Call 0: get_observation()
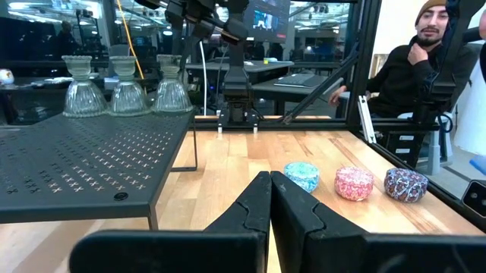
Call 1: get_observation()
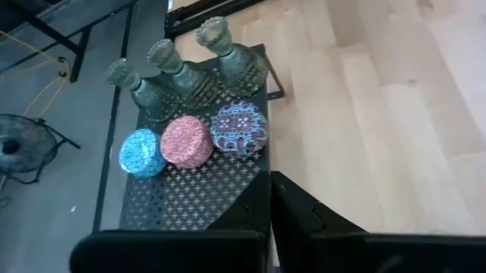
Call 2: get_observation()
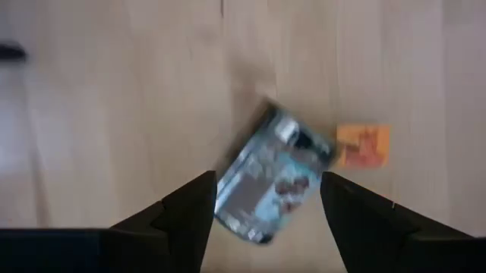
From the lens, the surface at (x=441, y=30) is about 0.21 m away.
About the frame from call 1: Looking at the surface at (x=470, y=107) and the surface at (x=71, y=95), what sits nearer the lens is the surface at (x=470, y=107).
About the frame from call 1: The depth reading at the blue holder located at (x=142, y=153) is 0.31 m.
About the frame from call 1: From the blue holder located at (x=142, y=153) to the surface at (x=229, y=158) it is 0.11 m.
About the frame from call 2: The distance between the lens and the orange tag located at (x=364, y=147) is 0.21 m.
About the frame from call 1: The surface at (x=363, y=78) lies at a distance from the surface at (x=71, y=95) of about 2.58 m.
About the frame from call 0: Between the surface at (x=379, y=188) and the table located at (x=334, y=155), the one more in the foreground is the surface at (x=379, y=188).
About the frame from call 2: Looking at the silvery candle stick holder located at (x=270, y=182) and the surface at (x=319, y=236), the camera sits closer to the silvery candle stick holder located at (x=270, y=182).
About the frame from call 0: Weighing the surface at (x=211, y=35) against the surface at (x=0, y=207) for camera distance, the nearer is the surface at (x=0, y=207).
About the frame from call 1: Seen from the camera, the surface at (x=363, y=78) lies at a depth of 0.41 m.
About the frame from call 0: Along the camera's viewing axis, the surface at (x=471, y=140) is 2.38 m out.
